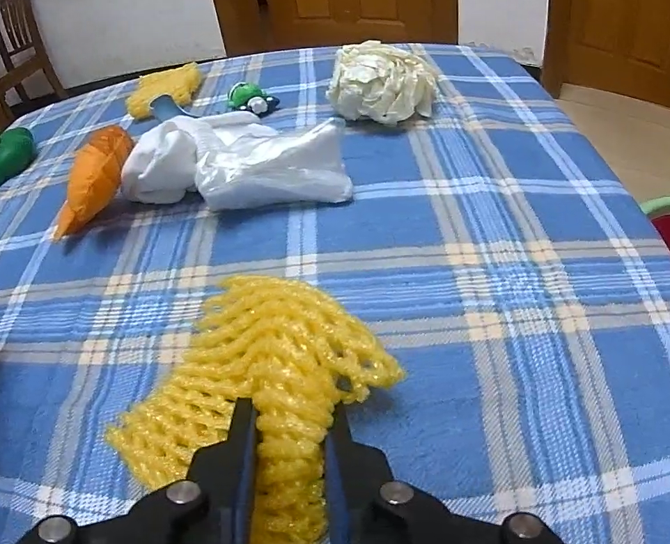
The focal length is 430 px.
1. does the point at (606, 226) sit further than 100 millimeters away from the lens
yes
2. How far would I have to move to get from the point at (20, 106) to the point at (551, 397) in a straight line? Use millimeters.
Roughly 2824 millimeters.
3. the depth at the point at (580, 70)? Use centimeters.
It's 156.5 centimeters away.
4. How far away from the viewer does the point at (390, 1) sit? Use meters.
Depth: 1.585 meters.
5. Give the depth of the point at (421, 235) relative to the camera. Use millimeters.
Looks like 182 millimeters.
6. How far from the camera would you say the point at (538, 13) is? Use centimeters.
About 128.5 centimeters.
